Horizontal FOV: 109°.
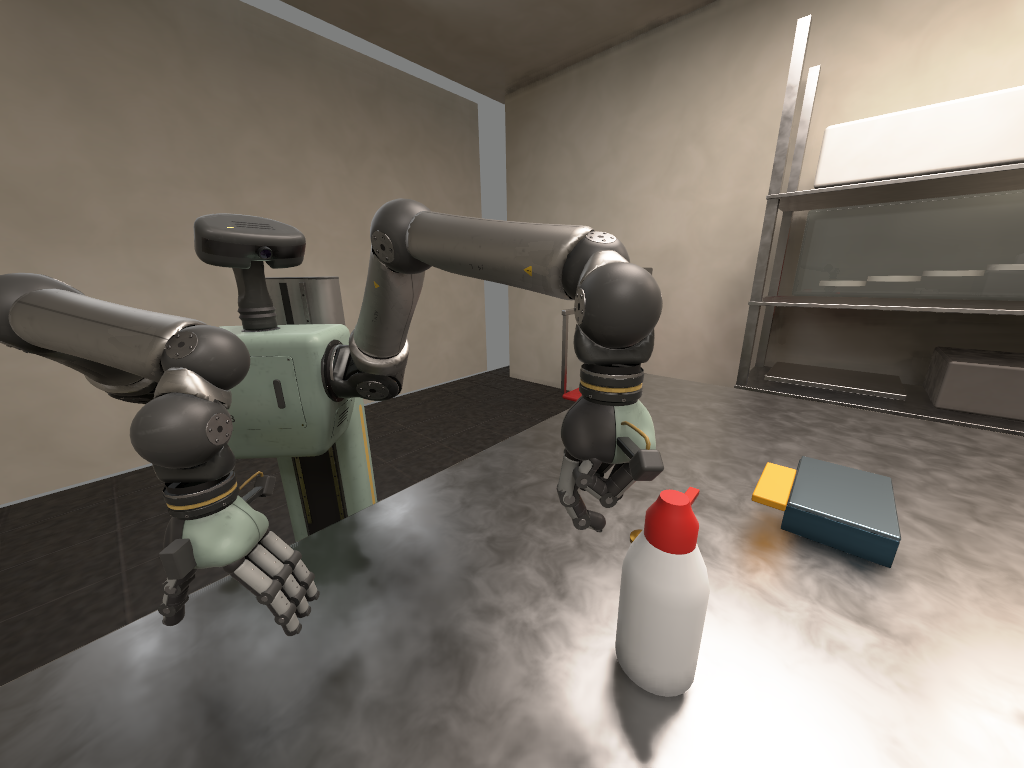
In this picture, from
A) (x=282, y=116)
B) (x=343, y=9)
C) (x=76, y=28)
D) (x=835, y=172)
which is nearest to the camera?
(x=835, y=172)

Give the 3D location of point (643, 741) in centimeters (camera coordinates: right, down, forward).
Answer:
(13.0, 35.2, 36.0)

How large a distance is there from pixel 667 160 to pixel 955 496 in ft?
9.472

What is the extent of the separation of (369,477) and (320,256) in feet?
8.943

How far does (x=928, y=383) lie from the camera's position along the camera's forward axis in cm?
198.4

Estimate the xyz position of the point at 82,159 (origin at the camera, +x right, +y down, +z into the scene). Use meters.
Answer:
(-2.451, -1.281, 2.084)

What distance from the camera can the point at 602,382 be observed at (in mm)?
330

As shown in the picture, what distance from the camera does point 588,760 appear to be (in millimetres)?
347

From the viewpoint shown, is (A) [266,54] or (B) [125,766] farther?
(A) [266,54]

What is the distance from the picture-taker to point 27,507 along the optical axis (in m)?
2.063

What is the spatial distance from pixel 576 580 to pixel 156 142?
3412 millimetres

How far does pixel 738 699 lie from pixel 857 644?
0.625 feet

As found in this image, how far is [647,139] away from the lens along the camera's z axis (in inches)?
113.90

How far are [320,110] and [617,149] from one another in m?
2.421

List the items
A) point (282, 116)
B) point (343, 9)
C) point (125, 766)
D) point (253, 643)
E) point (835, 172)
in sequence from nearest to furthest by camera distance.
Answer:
point (125, 766), point (253, 643), point (835, 172), point (343, 9), point (282, 116)

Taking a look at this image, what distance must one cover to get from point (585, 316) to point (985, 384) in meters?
2.480

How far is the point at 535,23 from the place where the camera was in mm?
2623

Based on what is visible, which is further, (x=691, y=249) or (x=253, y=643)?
(x=691, y=249)

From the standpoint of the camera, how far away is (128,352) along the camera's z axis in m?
0.373

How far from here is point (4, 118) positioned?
1.877 metres

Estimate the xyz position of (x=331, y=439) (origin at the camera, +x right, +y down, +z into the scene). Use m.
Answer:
(-0.400, 0.123, 0.808)

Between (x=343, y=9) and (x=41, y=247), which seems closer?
(x=41, y=247)

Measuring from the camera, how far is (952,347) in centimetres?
208.3
